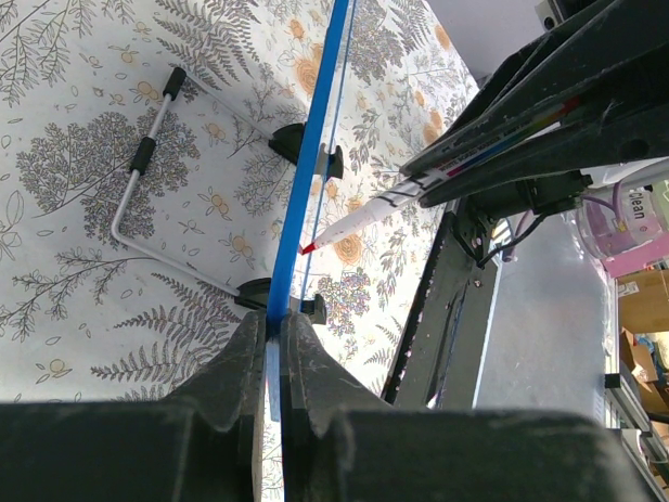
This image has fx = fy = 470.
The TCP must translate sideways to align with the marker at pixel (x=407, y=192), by 54 mm to the right.
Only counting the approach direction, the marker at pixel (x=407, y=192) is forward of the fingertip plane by 72 mm.
